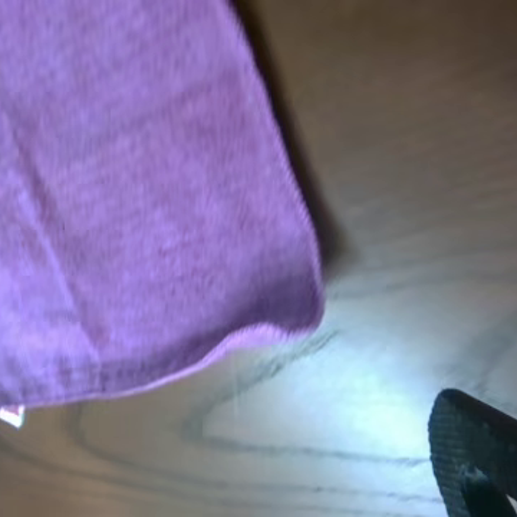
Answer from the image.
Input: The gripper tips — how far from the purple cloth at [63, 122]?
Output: approx. 19.2 cm
